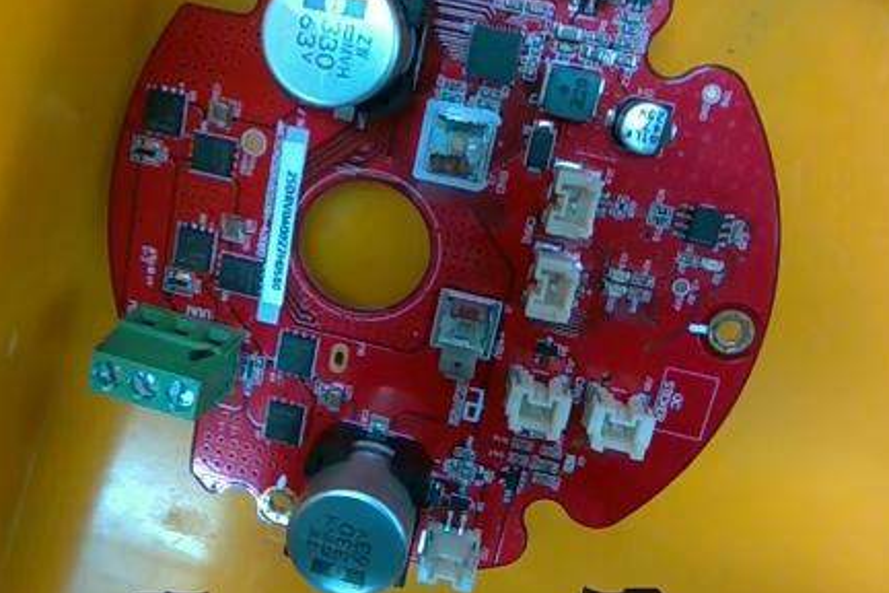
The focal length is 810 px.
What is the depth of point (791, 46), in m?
0.111
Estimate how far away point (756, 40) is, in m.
0.111
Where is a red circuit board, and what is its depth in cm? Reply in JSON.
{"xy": [643, 303], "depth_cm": 10.8}
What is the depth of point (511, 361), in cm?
11.2
